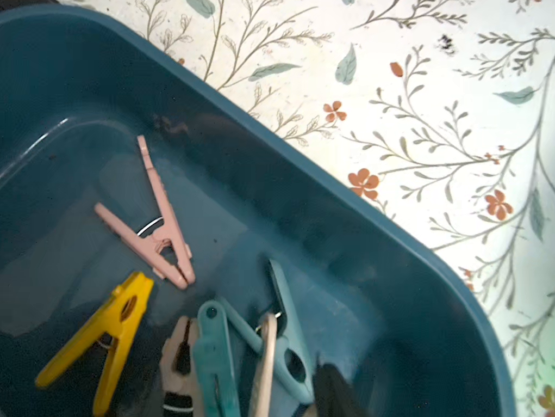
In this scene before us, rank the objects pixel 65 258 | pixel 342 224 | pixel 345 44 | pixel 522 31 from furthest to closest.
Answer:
pixel 522 31
pixel 345 44
pixel 65 258
pixel 342 224

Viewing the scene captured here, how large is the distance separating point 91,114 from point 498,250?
234 mm

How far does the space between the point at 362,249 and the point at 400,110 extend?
11.4 centimetres

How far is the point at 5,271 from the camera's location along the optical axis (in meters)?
0.17

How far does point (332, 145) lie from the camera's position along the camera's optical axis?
21.9cm

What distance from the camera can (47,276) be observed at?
0.553 ft

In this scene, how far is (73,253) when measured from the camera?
173 millimetres

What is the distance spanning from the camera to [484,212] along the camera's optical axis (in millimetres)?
221

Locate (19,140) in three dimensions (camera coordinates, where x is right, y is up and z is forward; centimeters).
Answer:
(-13.4, 3.3, 17.5)

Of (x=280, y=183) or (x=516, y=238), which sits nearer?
(x=280, y=183)

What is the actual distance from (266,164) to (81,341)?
11.0 centimetres

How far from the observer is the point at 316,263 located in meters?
0.18

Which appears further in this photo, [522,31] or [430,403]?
[522,31]

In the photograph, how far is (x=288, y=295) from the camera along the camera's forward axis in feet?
0.58

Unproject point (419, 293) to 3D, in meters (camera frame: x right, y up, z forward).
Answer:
(0.052, -0.029, 0.148)

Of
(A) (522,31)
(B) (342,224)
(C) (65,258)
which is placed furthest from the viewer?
(A) (522,31)

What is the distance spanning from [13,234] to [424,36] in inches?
10.79

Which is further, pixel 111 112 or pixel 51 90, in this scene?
pixel 111 112

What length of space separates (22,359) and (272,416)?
0.11m

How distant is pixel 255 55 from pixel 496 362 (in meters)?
0.19

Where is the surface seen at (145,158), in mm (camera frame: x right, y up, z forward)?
(-71, 25, 188)

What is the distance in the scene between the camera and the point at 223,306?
0.17 m

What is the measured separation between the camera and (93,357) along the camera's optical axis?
0.16 meters
